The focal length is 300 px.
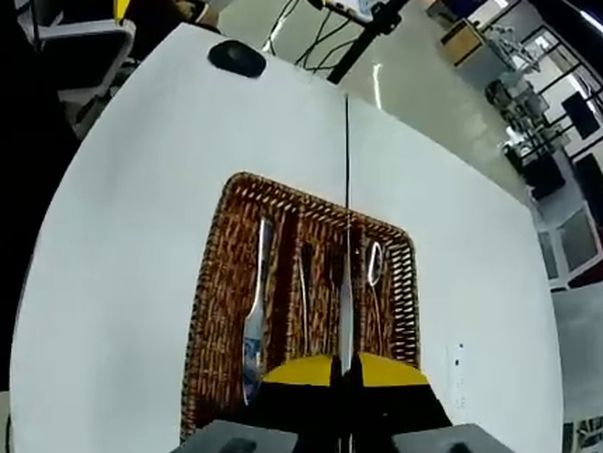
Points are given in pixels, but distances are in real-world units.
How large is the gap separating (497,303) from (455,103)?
365.8cm

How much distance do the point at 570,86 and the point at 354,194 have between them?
242.29 inches

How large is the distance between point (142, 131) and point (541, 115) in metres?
6.027

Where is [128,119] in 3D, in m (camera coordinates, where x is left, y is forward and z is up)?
(0.230, 0.321, 0.134)

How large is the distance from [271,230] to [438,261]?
0.992 ft

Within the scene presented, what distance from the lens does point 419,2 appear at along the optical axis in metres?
4.624

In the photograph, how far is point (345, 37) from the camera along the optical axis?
2.449 meters

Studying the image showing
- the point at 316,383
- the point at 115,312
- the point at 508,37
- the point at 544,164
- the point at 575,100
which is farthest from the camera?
the point at 508,37

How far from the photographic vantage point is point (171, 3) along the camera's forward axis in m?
0.611

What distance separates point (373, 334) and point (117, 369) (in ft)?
0.976

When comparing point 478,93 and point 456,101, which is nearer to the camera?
point 456,101

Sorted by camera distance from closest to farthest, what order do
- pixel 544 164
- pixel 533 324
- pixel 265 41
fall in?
1. pixel 533 324
2. pixel 265 41
3. pixel 544 164

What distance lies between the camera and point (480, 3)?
3.929 meters

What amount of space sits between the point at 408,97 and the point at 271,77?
2.625 metres

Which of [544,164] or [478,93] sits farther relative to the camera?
[478,93]

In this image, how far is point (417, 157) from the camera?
0.577m

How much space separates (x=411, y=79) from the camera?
2.900m

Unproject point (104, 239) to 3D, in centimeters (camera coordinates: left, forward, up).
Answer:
(20.7, 26.0, -1.4)

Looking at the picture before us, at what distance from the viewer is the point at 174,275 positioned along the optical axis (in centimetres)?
28.2

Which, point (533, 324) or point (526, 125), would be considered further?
point (526, 125)

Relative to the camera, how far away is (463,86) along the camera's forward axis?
390.3cm

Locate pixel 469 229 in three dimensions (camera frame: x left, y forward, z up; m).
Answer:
(-0.356, 0.562, -0.007)

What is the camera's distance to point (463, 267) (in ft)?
1.639
